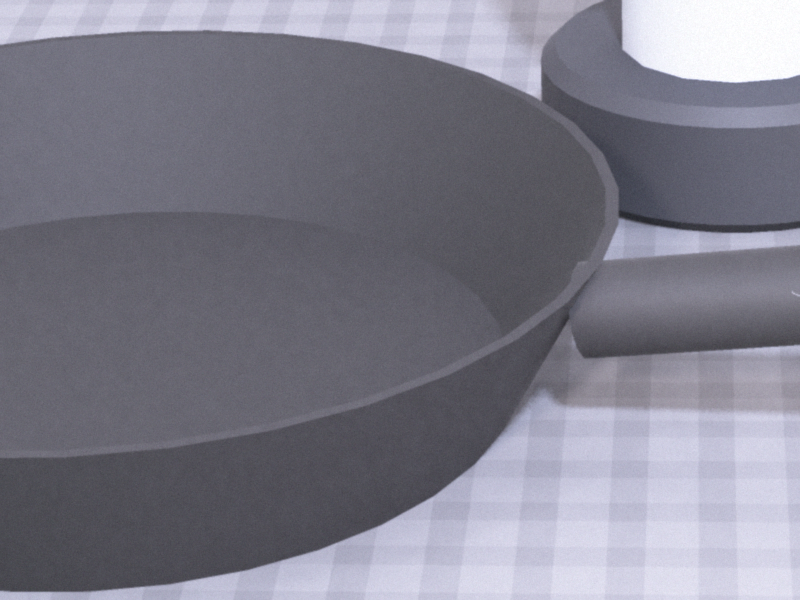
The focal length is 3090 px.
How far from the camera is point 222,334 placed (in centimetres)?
74.9

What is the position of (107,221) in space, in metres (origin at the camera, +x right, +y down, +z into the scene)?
(-0.077, -0.021, 0.813)

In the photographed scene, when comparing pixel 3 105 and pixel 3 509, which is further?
pixel 3 105

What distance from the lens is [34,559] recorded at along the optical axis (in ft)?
2.10

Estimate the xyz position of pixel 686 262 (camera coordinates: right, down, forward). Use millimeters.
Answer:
(62, -8, 670)

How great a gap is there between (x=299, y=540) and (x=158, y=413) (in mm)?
72

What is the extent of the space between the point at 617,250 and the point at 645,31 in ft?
0.20

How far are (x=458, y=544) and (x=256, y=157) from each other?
18.5cm

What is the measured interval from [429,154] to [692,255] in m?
0.13

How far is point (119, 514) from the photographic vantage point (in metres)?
0.63

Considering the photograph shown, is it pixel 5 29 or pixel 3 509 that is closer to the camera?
pixel 3 509

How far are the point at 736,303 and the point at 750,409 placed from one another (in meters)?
0.06

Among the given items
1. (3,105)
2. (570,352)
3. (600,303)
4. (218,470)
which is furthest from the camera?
(3,105)

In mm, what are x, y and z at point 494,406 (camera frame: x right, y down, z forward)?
(21, 23, 671)

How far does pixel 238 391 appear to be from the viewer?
28.38 inches

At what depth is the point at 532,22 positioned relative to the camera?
0.95m

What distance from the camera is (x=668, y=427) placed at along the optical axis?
70.5cm

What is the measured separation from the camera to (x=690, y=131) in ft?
2.58

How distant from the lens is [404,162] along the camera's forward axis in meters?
0.79

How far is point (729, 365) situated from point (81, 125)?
0.639 ft

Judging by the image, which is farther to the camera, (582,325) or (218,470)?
(582,325)

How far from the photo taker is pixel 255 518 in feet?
2.10

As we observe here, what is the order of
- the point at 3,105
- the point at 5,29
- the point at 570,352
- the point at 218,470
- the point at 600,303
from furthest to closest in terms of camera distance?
the point at 5,29, the point at 3,105, the point at 570,352, the point at 600,303, the point at 218,470
